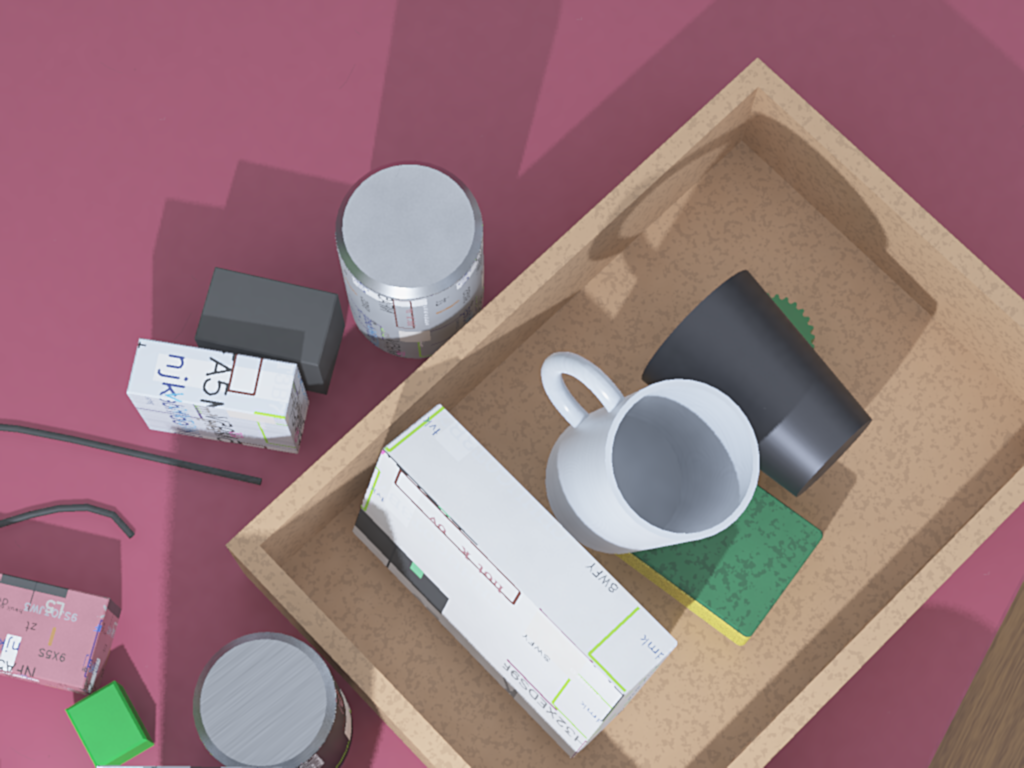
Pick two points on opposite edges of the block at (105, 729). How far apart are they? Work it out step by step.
Real size ≈ 3.1 cm
Edge pixels: (82, 742), (136, 712)
Apparent size = sqrt((136 - 82)^2 + (742 - 712)^2) = 62 px
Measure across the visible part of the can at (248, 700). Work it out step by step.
Real size ≈ 7.3 cm
Edge pixels: (193, 700), (345, 700)
Apparent size = 345 - 193 = 152 px
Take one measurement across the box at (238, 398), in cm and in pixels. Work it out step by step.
Real size ≈ 9.7 cm
Edge pixels: (130, 380), (306, 410)
Apparent size = sqrt((306 - 130)^2 + (410 - 380)^2) = 179 px
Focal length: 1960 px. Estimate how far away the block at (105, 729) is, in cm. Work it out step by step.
Depth = focal length * real size / apparent size = 1960 * 3.1 / 62 = 98.0 cm
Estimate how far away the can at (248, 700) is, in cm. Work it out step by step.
Depth = focal length * real size / apparent size = 1960 * 7.3 / 152 = 94.1 cm
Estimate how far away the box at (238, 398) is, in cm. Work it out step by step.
Depth = focal length * real size / apparent size = 1960 * 9.7 / 179 = 106.2 cm
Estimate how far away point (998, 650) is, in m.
1.703
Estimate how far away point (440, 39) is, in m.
1.131
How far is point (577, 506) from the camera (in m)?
0.956
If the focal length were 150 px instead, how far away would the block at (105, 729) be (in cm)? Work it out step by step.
Depth = focal length * real size / apparent size = 150 * 3.1 / 62 = 7.5 cm
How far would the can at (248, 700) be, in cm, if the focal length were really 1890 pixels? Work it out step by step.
Depth = focal length * real size / apparent size = 1890 * 7.3 / 152 = 90.8 cm
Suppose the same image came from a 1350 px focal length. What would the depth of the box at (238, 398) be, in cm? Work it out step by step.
Depth = focal length * real size / apparent size = 1350 * 9.7 / 179 = 73.2 cm
